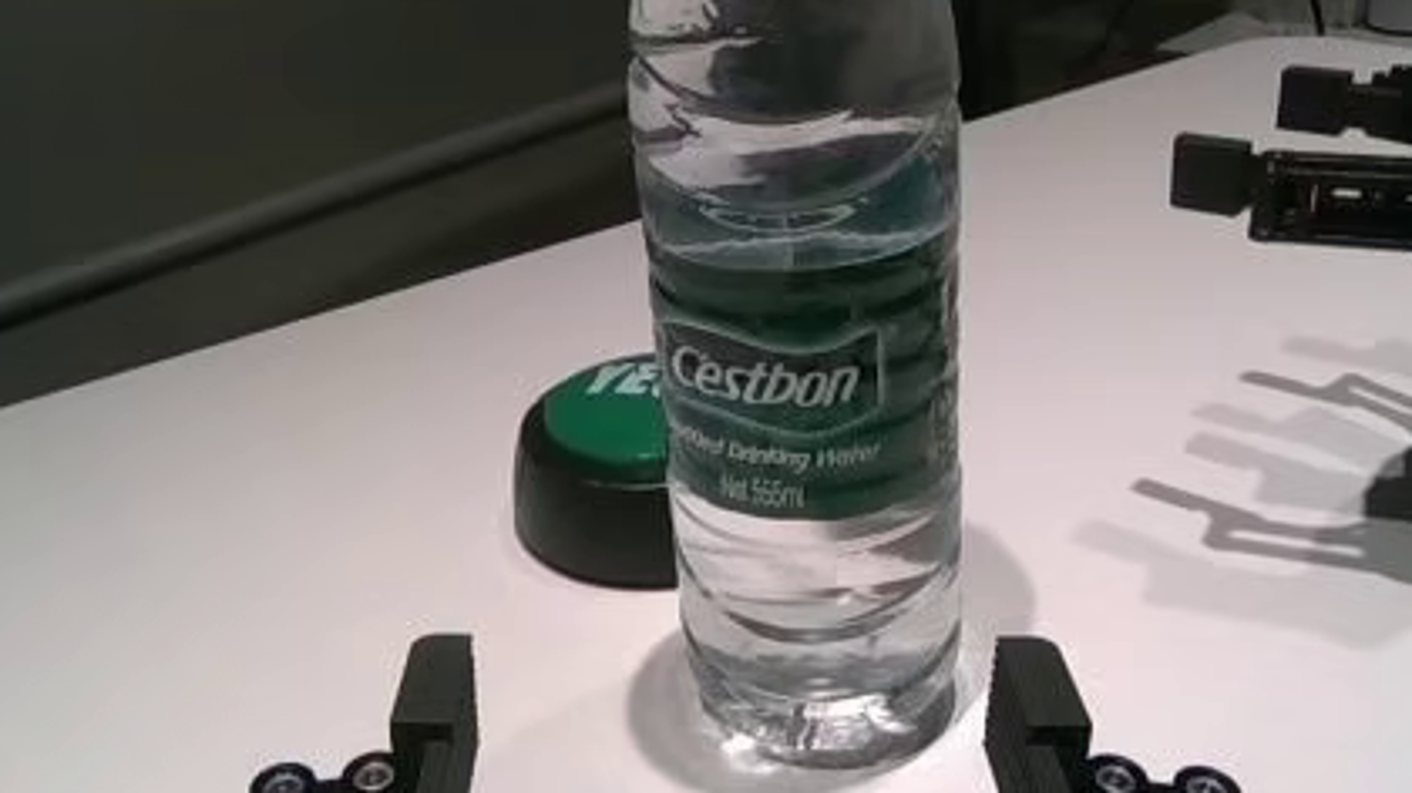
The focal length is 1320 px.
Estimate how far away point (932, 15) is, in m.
0.24
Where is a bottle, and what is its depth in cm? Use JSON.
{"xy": [791, 8], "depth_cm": 23.3}
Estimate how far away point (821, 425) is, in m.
0.26
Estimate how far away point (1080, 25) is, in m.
1.32
